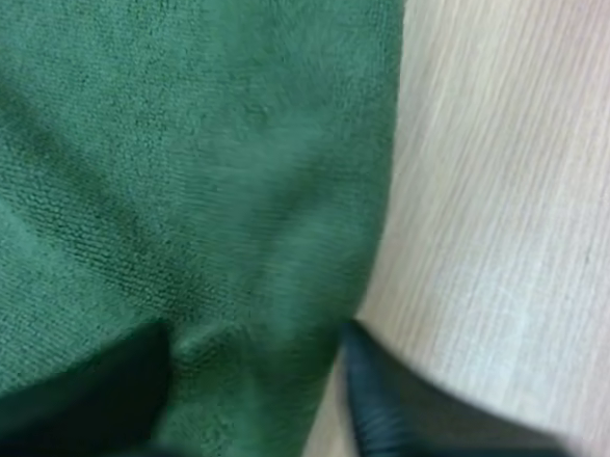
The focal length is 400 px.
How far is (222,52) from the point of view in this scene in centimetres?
15.7

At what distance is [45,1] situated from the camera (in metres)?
0.16

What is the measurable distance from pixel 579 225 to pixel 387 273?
0.232ft

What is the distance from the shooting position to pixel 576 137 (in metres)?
0.14

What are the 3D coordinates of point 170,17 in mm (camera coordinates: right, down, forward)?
(-54, -85, 159)

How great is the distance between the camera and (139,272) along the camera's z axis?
0.15 metres

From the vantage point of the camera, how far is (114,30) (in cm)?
16.1

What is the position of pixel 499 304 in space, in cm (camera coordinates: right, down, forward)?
(7.1, 2.8, 14.6)

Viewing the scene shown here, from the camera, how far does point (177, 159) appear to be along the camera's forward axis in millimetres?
153

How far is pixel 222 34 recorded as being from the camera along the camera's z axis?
0.516 ft

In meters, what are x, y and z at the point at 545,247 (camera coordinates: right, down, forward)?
(0.087, 0.007, 0.145)

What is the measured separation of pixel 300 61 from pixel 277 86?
13mm

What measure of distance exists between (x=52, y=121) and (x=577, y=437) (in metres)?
0.23

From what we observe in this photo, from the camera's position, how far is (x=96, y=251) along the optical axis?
0.15 m

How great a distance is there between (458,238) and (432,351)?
43 millimetres

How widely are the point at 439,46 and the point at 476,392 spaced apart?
0.13 metres

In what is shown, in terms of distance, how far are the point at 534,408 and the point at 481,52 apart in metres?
0.13

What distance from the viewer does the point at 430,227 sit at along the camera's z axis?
150 millimetres
